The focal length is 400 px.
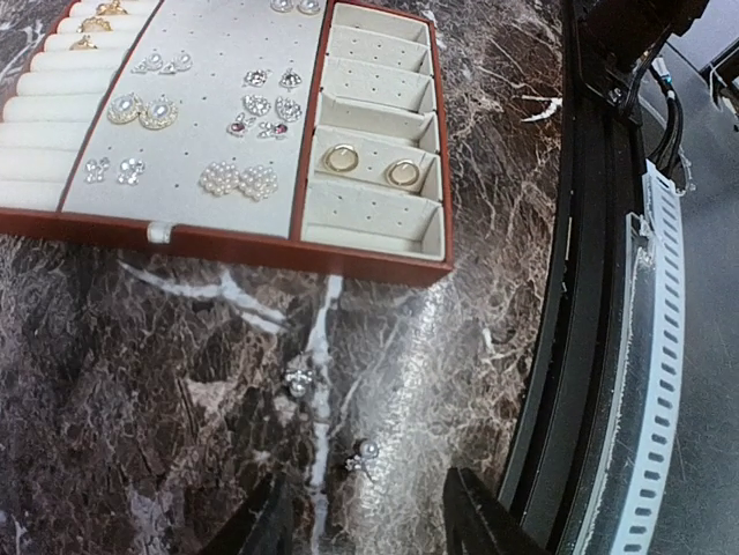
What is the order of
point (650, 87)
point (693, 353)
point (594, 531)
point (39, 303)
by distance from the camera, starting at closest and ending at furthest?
point (39, 303) < point (594, 531) < point (693, 353) < point (650, 87)

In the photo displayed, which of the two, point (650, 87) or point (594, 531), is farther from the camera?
point (650, 87)

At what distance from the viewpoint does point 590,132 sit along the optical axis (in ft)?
0.771

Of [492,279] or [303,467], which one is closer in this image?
[303,467]

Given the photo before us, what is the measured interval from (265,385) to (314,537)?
6.1cm

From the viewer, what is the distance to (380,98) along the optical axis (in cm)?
17.9

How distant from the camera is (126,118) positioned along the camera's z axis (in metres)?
0.132

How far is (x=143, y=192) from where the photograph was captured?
12.6 centimetres

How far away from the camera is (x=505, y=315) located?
17.2 centimetres

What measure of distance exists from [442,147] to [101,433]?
180 millimetres

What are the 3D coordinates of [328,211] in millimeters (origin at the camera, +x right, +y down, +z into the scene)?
(-12, -27, 153)

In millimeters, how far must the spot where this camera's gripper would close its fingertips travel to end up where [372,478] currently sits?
50

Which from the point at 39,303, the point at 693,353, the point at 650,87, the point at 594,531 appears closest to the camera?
the point at 39,303

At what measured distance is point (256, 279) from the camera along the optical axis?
0.151m

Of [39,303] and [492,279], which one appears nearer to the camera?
[39,303]

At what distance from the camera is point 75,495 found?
0.107m

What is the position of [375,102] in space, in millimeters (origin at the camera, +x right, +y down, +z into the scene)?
(8, -85, 179)

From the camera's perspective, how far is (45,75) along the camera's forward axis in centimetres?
13.0

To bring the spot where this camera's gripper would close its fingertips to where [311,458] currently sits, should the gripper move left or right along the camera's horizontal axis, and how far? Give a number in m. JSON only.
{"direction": "left", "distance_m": 0.020}

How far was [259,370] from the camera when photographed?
0.141m

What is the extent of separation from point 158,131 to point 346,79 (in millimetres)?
86

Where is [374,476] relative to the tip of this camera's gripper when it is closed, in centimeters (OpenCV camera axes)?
(0.3, 2.1, 4.6)

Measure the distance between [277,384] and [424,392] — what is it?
0.058 meters

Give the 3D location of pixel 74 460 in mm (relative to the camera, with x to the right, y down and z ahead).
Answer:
(-107, 68, 112)

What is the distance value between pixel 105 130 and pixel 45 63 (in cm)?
7.0

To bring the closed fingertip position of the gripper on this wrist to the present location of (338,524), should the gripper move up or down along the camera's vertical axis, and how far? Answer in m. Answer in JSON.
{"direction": "down", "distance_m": 0.038}

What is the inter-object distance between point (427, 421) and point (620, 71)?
1.097 ft
